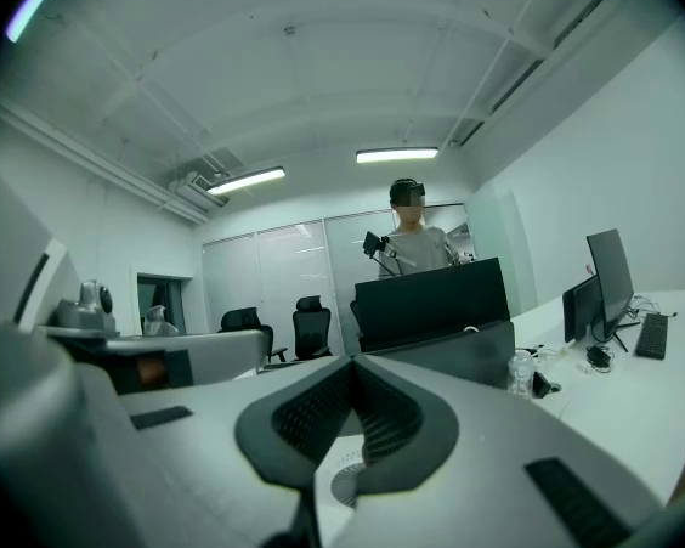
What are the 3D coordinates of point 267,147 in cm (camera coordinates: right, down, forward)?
(-128.5, -209.4, 260.8)

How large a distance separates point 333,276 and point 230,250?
6.248 ft

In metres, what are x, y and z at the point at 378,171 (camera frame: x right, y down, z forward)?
(0.597, -1.760, 2.859)

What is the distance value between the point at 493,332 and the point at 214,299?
3.745 meters

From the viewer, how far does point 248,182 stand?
222.0 centimetres

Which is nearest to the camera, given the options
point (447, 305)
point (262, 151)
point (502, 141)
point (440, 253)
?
point (447, 305)

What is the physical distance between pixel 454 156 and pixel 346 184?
2217 millimetres

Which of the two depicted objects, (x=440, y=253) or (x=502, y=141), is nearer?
(x=440, y=253)

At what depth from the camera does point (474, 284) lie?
1.974 feet

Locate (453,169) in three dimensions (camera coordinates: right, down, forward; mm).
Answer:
(2039, -1945, 2757)

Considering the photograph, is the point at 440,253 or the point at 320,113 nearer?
the point at 440,253

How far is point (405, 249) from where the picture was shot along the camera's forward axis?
1008 millimetres

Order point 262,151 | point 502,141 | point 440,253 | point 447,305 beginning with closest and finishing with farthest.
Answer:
1. point 447,305
2. point 440,253
3. point 502,141
4. point 262,151

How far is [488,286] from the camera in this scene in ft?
1.957

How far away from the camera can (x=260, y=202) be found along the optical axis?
9.802ft

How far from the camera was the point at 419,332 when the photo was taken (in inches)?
23.90

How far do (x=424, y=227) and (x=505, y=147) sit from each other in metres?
2.585

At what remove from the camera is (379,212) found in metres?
2.802

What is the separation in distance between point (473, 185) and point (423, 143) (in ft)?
3.987

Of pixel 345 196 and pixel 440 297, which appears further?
pixel 345 196

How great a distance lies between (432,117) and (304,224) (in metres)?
2.753

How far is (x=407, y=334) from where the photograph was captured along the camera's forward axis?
0.610 m

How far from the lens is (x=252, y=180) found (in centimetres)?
219.4
